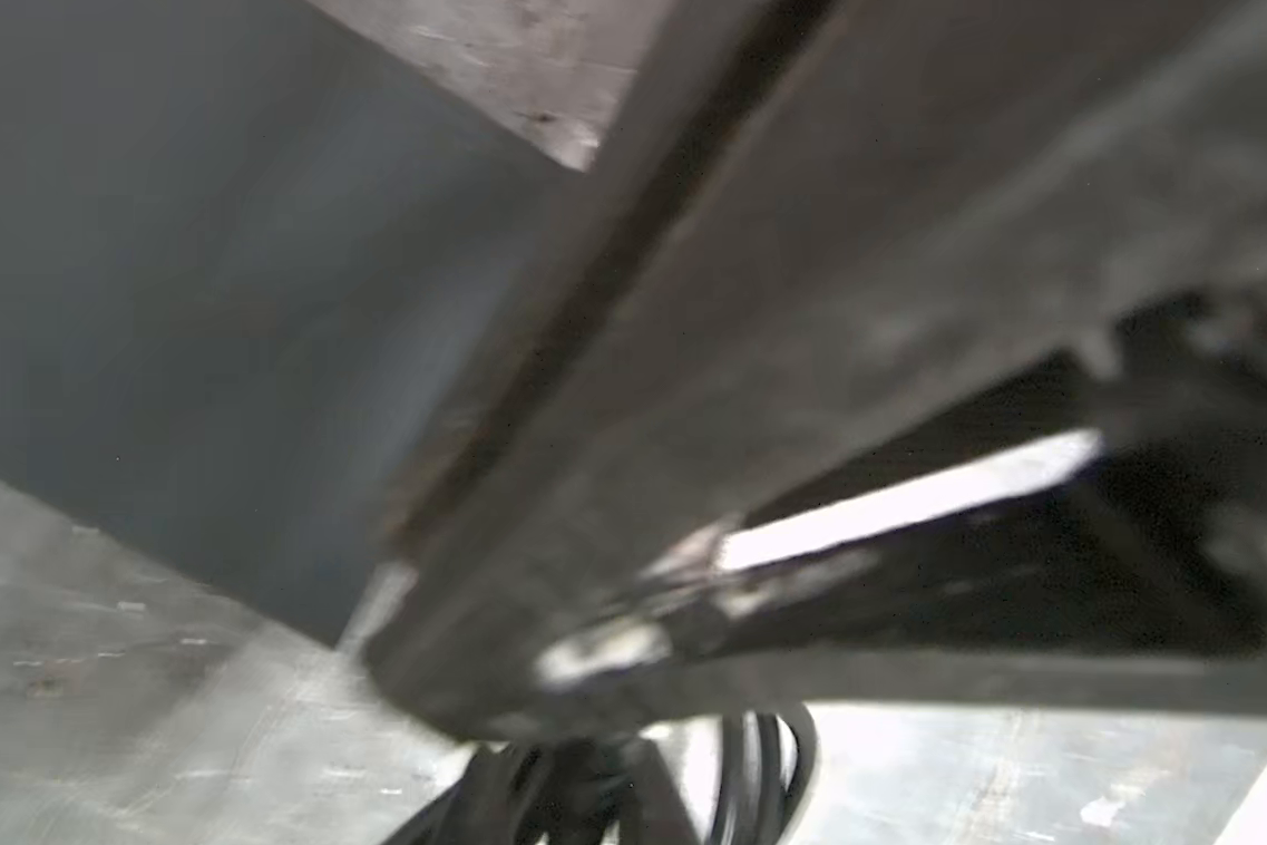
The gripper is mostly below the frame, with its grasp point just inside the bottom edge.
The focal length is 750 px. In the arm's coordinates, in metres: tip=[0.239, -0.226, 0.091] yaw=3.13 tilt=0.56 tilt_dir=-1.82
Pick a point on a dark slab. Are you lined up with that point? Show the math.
Dark slab: pixel (13, 195)
Going straight down, the gripper lands at: (497, 627)
Error right in the image ≈ -0.092 m
Error up in the image ≈ 0.083 m
Image right, in the arm's axes = (cos(yaw), sin(yaw)) = (cos(3.13), sin(3.13)) = (-1.000, 0.012)
Image up, in the arm's axes = (-sin(yaw), cos(yaw)) = (-0.012, -1.000)
Move = error right × image right + error up × image up = -0.092 × (-1.000, 0.012) + 0.083 × (-0.012, -1.000) = (0.091, -0.084) m
New position = tip + move = (0.239, -0.226) + (0.091, -0.084) = (0.330, -0.310) m
Length of the move = √(0.091² + (-0.084)²) = 0.124 m
Lined up (within 0.02 m)? 0.124 ≥ 0.02, so no
